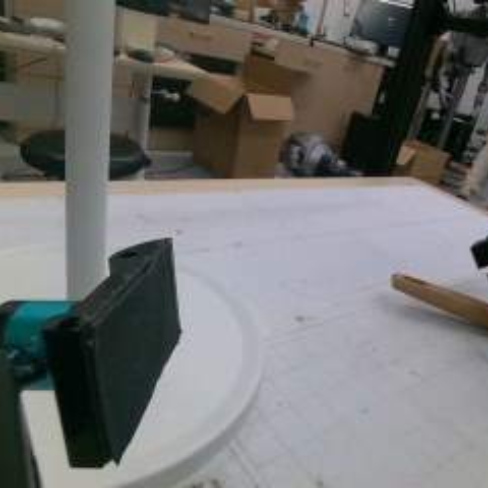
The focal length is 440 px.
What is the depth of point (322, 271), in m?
0.411
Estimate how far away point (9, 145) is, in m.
2.139
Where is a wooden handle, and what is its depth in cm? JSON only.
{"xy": [470, 310], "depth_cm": 36.8}
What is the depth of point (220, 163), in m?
2.479
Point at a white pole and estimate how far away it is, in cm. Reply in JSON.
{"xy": [88, 220], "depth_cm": 21.3}
